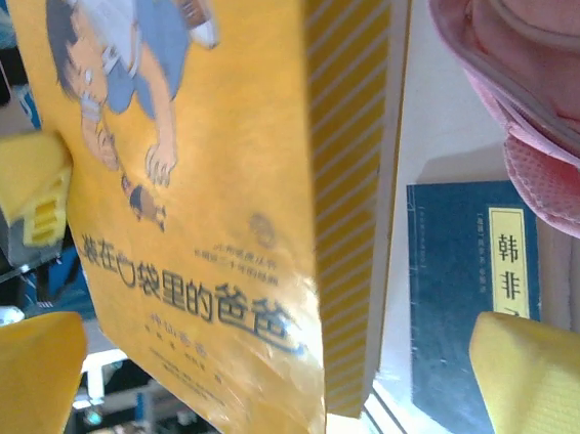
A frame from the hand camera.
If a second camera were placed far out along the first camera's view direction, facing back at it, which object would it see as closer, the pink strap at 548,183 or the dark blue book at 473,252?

the dark blue book

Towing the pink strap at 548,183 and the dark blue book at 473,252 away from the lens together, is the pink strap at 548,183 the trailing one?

yes

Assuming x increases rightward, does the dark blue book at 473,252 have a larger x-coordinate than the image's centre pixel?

yes

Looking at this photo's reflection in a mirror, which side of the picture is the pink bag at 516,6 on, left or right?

left

